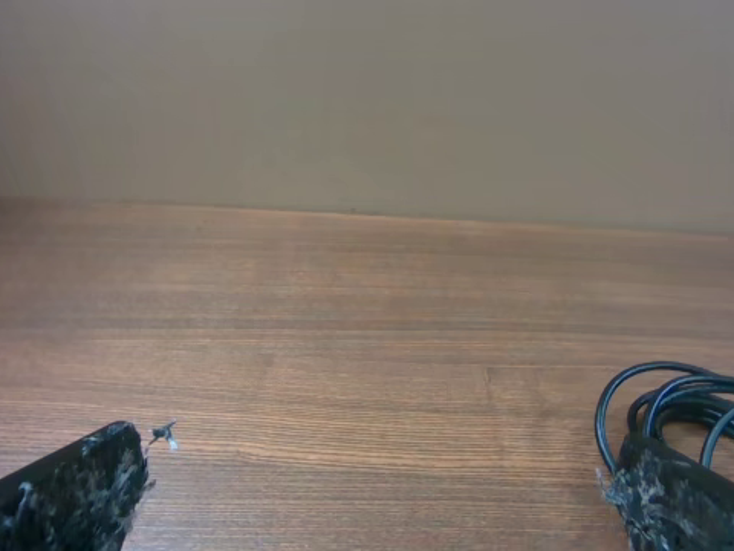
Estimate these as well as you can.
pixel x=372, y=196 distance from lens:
61.7 cm
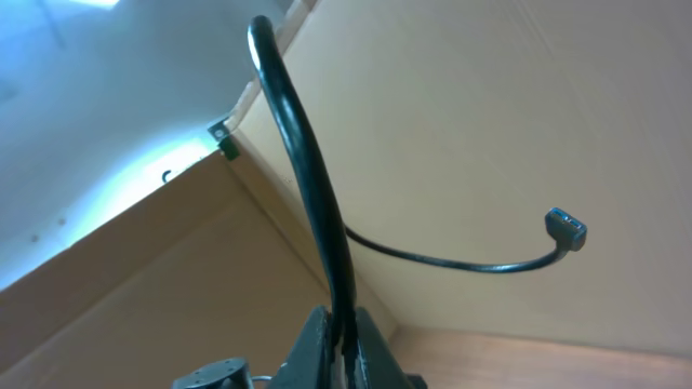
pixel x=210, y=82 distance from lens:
162.8 cm
